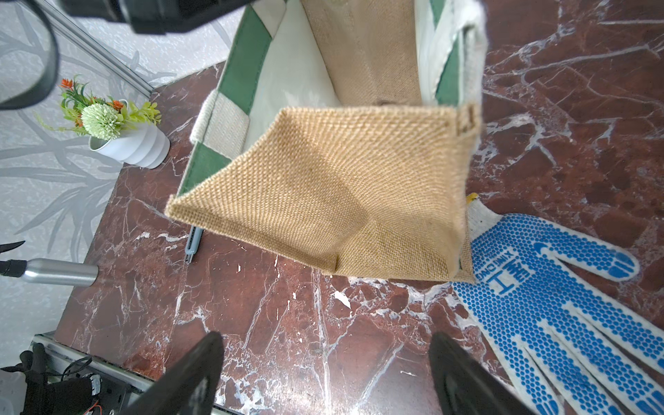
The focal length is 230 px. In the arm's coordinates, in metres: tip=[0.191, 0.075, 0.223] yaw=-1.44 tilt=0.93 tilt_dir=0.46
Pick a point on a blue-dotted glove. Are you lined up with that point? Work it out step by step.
Blue-dotted glove: pixel (550, 322)
Spot straight below the gripper: (397, 323)
Error right in the image: about 0.145 m
Error up in the image: about 0.004 m
Image right, in the arm's axes = (cos(yaw), sin(yaw)) = (cos(-1.44), sin(-1.44)) = (0.130, -0.991)
Image up, in the arm's axes = (-sin(yaw), cos(yaw)) = (0.991, 0.130)
Move = error right * image right + error up * image up = 0.145 * (0.130, -0.991) + 0.004 * (0.991, 0.130) = (0.023, -0.143) m
New position = tip + move = (0.191, 0.075) + (0.023, -0.143) = (0.214, -0.068) m
Length of the move = sqrt(0.023^2 + (-0.143)^2) = 0.145 m
Lined up (within 0.02 m)? 0.145 >= 0.02, so no
